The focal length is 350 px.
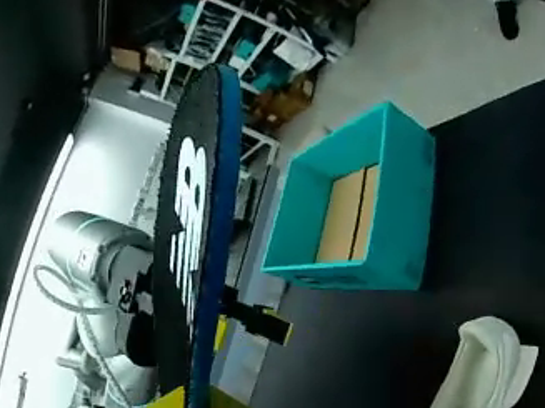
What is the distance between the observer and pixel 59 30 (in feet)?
11.333

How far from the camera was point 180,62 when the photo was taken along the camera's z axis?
397.7 cm

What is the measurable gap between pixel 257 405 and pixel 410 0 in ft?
9.635

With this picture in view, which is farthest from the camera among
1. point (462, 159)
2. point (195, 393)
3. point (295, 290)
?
point (295, 290)

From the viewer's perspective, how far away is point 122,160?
4.617 m

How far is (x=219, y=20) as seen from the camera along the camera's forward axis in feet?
10.488

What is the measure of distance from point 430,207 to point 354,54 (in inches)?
111.17

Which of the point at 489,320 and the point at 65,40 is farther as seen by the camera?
the point at 65,40

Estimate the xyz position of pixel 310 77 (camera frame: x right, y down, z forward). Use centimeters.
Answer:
(45.8, -137.8, 364.8)

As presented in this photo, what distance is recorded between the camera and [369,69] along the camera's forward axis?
265.7 cm

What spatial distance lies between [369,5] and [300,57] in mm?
935

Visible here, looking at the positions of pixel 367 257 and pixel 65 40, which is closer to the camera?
pixel 367 257

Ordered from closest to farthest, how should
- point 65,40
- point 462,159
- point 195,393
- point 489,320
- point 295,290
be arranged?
point 195,393 → point 489,320 → point 462,159 → point 295,290 → point 65,40

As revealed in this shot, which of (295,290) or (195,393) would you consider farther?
(295,290)

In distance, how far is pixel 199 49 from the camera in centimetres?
365.2

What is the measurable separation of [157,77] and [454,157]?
505.6 centimetres

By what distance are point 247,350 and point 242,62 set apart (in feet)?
11.536

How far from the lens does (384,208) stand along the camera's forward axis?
525mm

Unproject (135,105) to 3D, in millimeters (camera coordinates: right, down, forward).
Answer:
(-1951, -1526, 4811)

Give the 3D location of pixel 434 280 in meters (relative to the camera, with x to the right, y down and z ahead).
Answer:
(0.271, 0.113, 0.525)

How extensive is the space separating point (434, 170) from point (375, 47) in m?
2.476

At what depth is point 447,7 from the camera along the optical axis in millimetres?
1901

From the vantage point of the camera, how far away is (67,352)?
1.251 m
